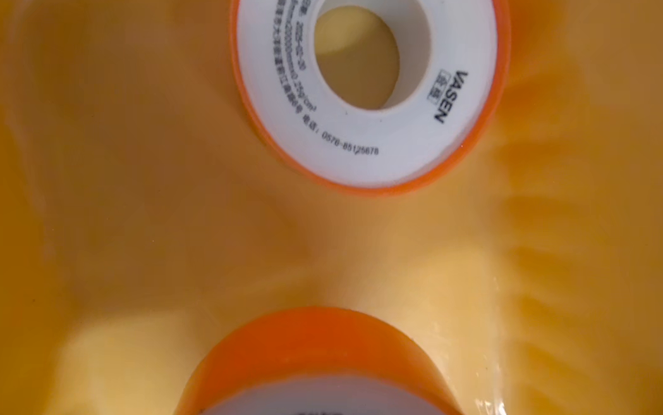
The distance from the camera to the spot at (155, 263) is 12.0 cm.
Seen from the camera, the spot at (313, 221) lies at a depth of 12.9 cm.
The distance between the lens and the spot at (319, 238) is 13.0 cm.
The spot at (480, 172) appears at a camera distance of 13.9 cm.
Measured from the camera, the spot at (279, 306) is 12.9 cm away.
